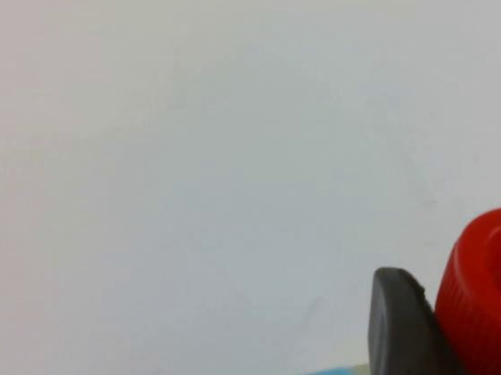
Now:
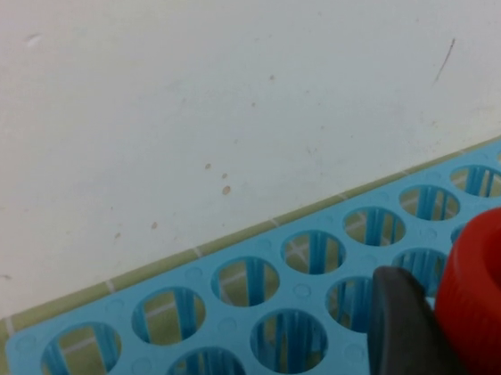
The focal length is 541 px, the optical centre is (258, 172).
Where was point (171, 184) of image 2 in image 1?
[111, 354]
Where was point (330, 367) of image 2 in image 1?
out of view
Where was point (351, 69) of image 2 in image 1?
[243, 296]
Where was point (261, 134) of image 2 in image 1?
[177, 330]
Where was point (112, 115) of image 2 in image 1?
[86, 305]
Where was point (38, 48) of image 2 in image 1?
[57, 264]
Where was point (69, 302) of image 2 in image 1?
out of view
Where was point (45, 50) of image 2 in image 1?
[60, 265]
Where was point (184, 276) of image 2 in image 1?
out of view
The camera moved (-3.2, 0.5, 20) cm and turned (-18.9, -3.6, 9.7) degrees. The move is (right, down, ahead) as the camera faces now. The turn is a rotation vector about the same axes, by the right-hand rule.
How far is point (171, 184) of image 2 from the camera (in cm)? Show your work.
In image 1: (111, 354)
Lens distortion: small
With the camera's turn undone = (111, 354) rotated by (18.9, 3.6, -9.7) degrees = (170, 186)
Parallax in y = 186 - 184 = 2 px, too small to triangulate
Depth by eye: about 31.0 cm
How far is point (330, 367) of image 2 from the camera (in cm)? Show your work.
In image 1: out of view, so can't triangulate
Depth by eye: about 20.7 cm
